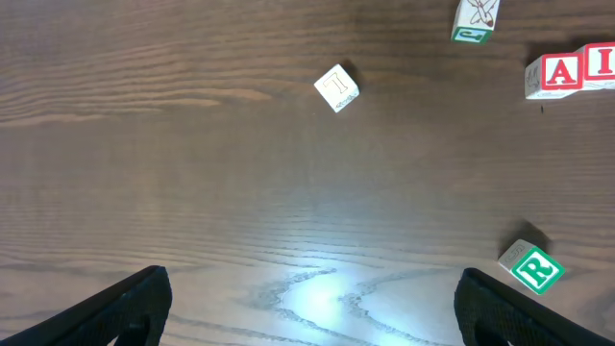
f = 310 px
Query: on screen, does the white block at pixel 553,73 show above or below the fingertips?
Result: above
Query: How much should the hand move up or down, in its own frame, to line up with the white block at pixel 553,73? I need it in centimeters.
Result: up: 3.5 centimeters
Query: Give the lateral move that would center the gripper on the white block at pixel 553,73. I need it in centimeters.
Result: right: 19.7 centimeters
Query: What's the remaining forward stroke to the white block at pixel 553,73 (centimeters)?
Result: approximately 18.8 centimeters
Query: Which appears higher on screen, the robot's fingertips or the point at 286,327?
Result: the robot's fingertips
